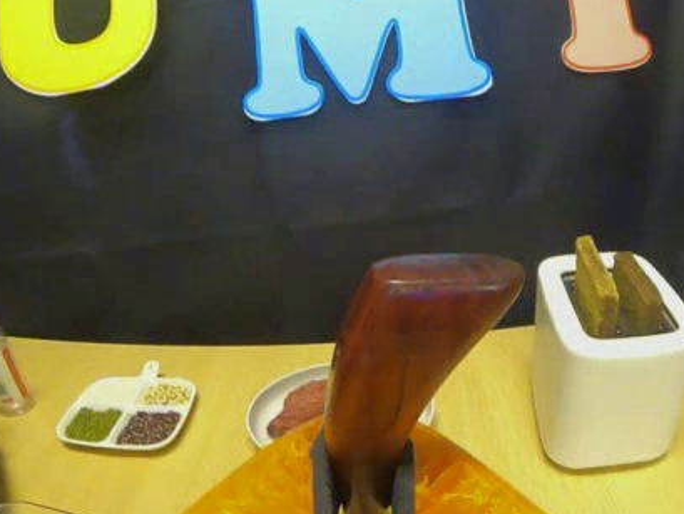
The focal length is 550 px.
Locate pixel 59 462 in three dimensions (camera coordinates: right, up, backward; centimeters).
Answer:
(-33.0, -28.4, -51.7)

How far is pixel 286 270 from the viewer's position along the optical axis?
0.849 m

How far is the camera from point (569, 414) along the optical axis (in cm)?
41.2

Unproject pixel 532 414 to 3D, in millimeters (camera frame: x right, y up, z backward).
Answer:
(206, -203, -540)

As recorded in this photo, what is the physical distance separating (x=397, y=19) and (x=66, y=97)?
1.779 ft

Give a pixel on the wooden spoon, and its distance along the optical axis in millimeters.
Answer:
(400, 355), 98 millimeters

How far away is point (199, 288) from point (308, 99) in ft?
1.268

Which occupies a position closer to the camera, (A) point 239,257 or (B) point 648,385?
(B) point 648,385

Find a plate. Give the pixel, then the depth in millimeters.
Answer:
(261, 419), 585 millimeters

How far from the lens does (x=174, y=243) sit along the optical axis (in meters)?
0.827

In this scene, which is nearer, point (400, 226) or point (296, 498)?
point (296, 498)

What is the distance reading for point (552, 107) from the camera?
2.508 ft

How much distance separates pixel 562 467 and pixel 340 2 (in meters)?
0.744

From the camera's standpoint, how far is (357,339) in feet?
0.328

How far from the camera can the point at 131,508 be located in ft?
1.494

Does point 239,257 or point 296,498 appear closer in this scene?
point 296,498

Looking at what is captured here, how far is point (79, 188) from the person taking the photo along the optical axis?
0.787 meters

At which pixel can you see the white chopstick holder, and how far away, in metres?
(614, 377), 0.373 metres

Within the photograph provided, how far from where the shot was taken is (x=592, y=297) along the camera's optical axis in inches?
16.39

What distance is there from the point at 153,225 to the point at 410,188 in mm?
414
